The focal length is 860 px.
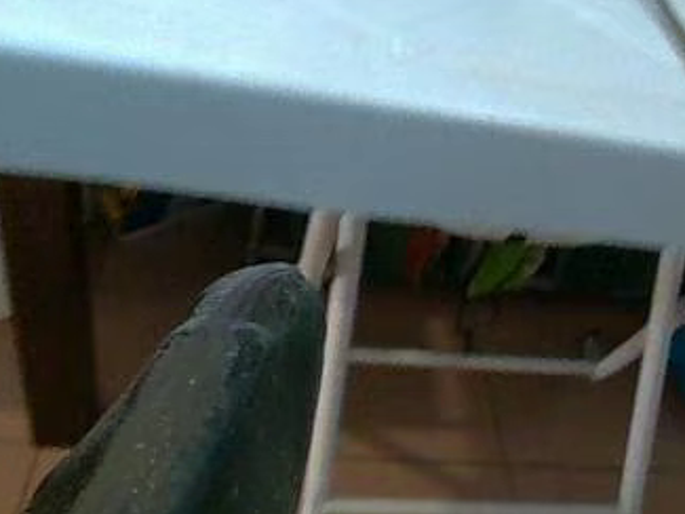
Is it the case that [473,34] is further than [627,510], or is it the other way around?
[627,510]

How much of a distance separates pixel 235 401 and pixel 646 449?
2.866 feet

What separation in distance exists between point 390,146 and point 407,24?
0.210 feet

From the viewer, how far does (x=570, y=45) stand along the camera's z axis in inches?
12.37

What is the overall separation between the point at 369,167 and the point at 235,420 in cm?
20.4

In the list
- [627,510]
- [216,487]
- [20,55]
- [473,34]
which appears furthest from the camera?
[627,510]

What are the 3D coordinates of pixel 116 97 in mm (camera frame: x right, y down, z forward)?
(-64, -46, 254)

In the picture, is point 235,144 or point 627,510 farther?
point 627,510

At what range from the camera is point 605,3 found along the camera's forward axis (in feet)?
1.18

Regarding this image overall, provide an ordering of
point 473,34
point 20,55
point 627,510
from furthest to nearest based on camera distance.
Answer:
point 627,510
point 473,34
point 20,55

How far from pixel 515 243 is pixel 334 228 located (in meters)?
0.53

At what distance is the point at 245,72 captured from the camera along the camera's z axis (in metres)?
0.26

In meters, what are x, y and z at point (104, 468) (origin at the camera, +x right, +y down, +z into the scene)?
(-0.017, 0.015, 0.064)

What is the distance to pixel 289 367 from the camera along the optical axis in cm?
8.3

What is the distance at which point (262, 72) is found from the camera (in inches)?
10.09

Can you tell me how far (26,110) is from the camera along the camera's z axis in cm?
25.6

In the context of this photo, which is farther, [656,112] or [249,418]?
[656,112]

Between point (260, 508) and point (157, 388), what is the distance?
0.01 metres

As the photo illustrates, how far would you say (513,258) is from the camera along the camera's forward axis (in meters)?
1.23

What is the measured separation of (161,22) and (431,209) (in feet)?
0.33

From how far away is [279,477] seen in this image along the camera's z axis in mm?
82

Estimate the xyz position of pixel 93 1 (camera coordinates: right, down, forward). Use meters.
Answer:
(-0.076, -0.080, 0.278)

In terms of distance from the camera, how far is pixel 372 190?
272 millimetres
